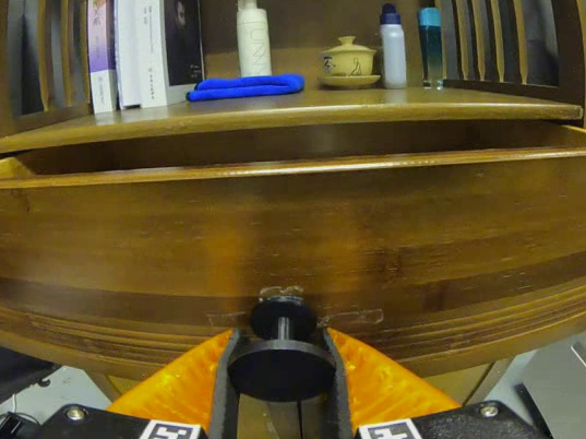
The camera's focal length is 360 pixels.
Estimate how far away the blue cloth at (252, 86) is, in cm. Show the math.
Physical size: about 13.9 cm
Edges: (189, 91), (304, 82)
Size in the image = sqrt((304 - 189)^2 + (91 - 82)^2) = 115 px
Distance from the camera = focal length * physical size / size in the image = 360 * 13.9 / 115 = 43.5 cm
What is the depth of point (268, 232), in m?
0.123
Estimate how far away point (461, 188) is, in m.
0.116
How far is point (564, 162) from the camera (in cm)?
11.0
